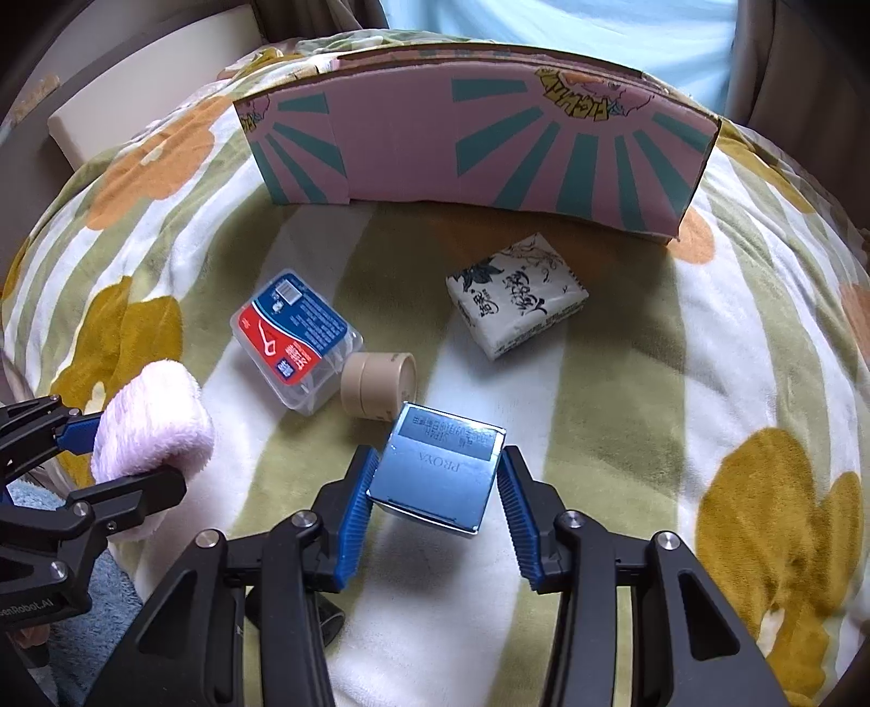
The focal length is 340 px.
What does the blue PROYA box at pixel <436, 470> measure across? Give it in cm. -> 3.6
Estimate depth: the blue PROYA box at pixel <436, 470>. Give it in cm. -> 10.1
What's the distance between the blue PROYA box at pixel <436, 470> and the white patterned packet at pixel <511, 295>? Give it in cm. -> 9.7
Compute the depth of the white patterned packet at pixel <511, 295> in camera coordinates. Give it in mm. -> 160
